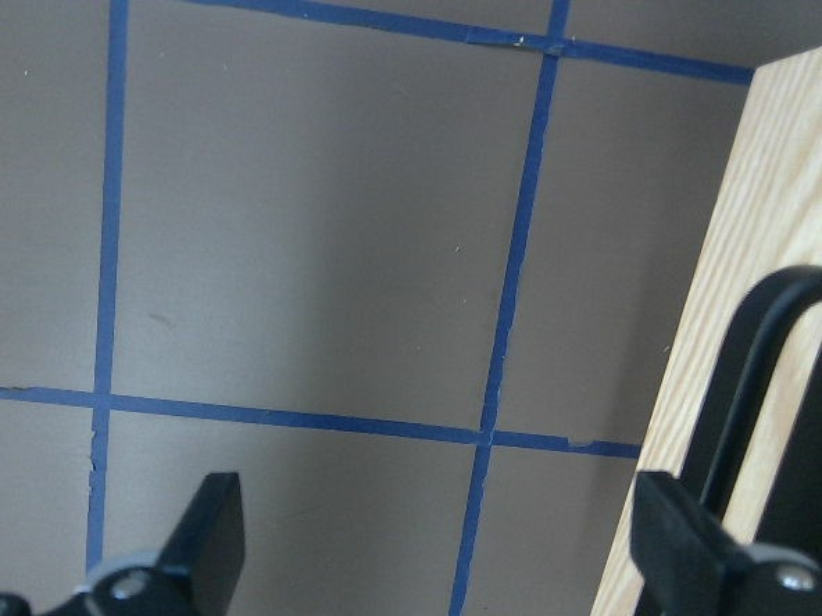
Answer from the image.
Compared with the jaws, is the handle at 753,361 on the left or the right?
Hmm, right.

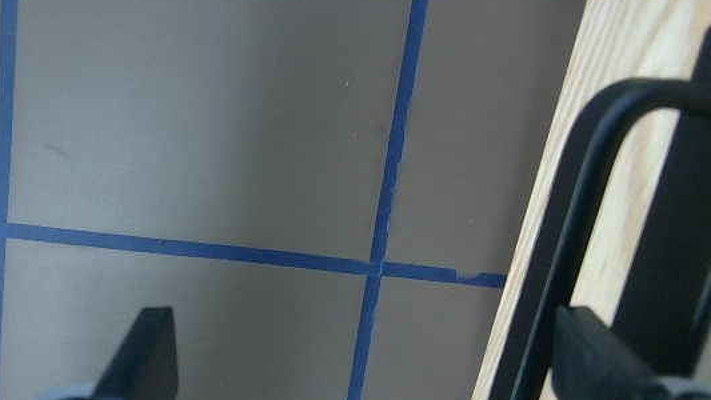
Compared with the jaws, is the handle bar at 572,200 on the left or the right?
Hmm, right.

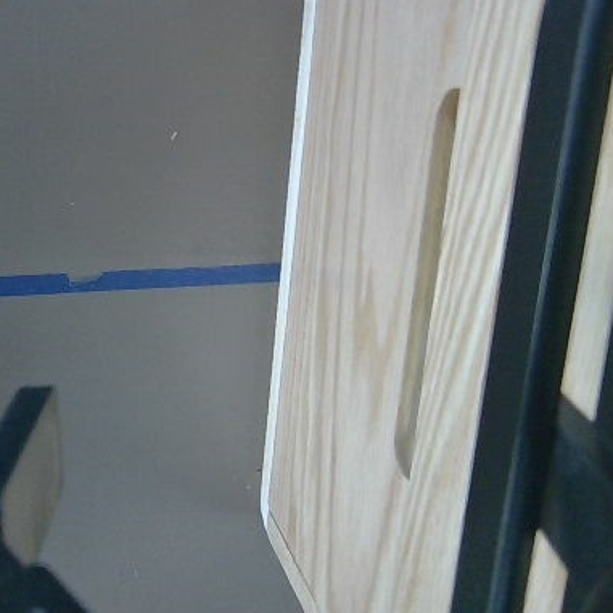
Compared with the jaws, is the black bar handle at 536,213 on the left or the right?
Hmm, right.

